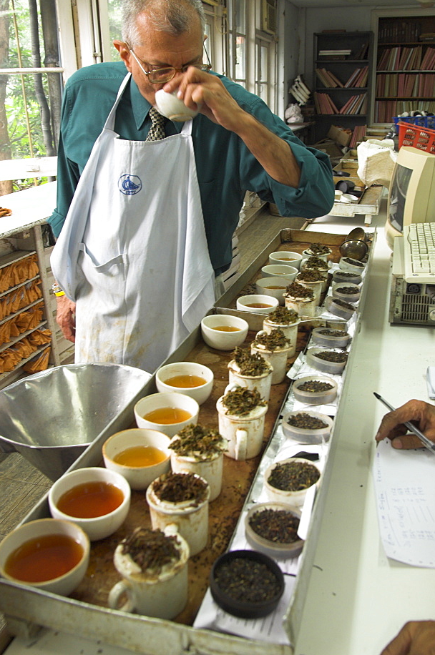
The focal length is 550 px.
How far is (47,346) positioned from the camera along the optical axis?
3279mm

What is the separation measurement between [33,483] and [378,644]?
2.10 m

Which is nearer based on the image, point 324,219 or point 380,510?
point 380,510

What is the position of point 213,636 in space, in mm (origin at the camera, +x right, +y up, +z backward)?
(-5, -395, -713)

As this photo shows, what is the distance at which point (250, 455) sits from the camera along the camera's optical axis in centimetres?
117

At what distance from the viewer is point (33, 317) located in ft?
10.5

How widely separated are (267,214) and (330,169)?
6.14 m

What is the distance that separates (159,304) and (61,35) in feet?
8.05

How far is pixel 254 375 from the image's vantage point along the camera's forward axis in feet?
4.27

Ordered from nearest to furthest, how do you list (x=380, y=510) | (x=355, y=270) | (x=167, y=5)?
(x=380, y=510) < (x=167, y=5) < (x=355, y=270)

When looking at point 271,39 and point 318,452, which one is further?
point 271,39

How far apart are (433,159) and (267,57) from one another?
654cm

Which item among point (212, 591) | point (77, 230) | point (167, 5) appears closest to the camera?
point (212, 591)

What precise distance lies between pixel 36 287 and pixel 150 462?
2.35m

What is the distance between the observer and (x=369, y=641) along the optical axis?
0.84 m

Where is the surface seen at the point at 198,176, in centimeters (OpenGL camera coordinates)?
(-6, 47, -173)

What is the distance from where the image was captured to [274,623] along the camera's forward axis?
2.56ft

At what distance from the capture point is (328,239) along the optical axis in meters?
2.63

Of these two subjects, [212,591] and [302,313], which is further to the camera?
[302,313]

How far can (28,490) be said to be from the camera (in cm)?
256

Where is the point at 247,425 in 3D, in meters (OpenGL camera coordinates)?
(0.06, -0.20, -1.13)

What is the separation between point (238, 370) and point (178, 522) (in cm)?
50

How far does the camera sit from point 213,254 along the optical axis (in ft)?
6.08
